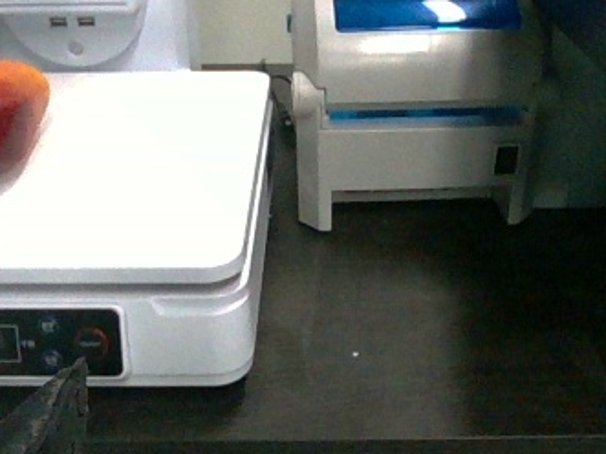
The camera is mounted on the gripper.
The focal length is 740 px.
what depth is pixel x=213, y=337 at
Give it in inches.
14.5 inches
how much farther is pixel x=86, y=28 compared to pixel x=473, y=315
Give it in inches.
7.0 inches
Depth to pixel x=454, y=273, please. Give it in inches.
19.5 inches
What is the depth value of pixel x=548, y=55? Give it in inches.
19.0 inches
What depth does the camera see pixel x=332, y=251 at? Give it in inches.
20.6 inches
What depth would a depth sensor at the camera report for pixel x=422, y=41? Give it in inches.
18.8 inches
